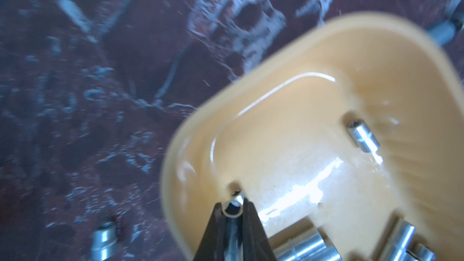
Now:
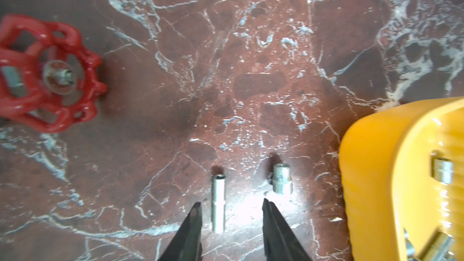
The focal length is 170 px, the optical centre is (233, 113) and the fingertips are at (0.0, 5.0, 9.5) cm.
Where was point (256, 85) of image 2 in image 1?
[81, 151]
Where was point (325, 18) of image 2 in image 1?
[118, 46]
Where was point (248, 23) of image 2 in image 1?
[46, 98]
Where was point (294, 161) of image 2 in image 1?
[152, 206]
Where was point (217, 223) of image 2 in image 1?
out of view
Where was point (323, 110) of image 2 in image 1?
[162, 140]
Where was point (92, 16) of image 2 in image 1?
out of view
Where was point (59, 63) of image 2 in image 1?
out of view
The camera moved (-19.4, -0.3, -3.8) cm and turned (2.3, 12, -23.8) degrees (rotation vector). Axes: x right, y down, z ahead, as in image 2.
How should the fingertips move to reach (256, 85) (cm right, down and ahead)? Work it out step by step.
Match in image 1: (81, 151)
Lens distortion: small
Corrected for the turn = (81, 151) rotated by (-2.3, -12, 23.8) degrees = (-4, 78)
Parallax in x = -4 - 256 = -260 px
Pixels from centre = -4 - 233 = -237 px
Depth = (focal length * move right - pixels from centre * move ahead) / parallax = (170 * (-19.4) - (-237) * (-3.8)) / (-260) = (-3298 - 900.6) / (-260) = -4198.6 / (-260) = 16.1 cm
Right of the camera: about 2.2 cm
Down from the camera: about -2.4 cm
From the fingertips = (right, down, depth) - fingertips = (2.2, -2.4, 16.1) - (0.0, 5.0, 9.5) = (2.2, -7.4, 6.6) cm
Between the fingers? no
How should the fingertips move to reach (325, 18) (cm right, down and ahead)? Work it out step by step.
Match in image 1: (118, 46)
Lens distortion: small
Corrected for the turn = (118, 46) rotated by (-2.3, -12, 23.8) degrees = (106, -10)
Parallax in x = 106 - 325 = -219 px
Pixels from centre = 106 - 233 = -127 px
Depth = (focal length * move right - pixels from centre * move ahead) / parallax = (170 * (-19.4) - (-127) * (-3.8)) / (-219) = (-3298 - 482.6) / (-219) = -3780.6 / (-219) = 17.3 cm
Right of the camera: about 9.3 cm
Down from the camera: about -9.1 cm
From the fingertips = (right, down, depth) - fingertips = (9.3, -9.1, 17.3) - (0.0, 5.0, 9.5) = (9.3, -14.1, 7.8) cm
Between the fingers? no
